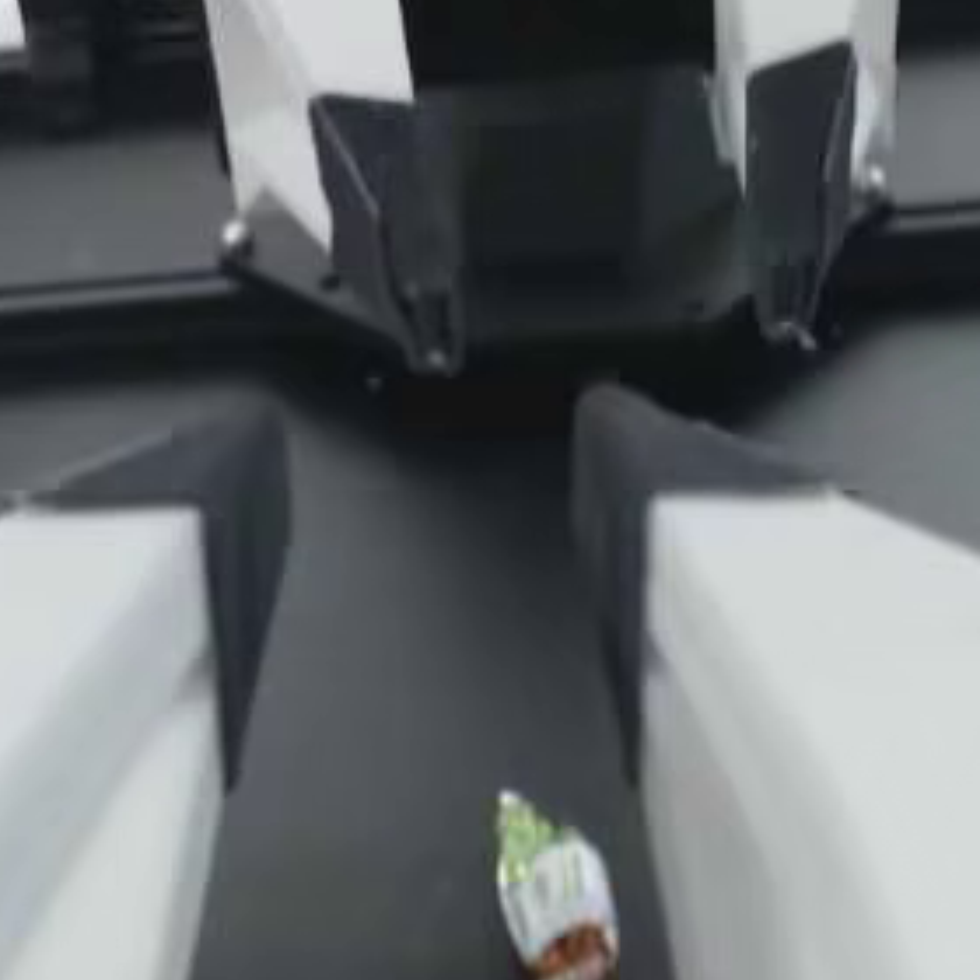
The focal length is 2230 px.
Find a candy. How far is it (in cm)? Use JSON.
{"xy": [561, 925], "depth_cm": 44.7}
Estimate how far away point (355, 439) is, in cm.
63.0
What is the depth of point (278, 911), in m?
0.483
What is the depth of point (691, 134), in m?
0.638
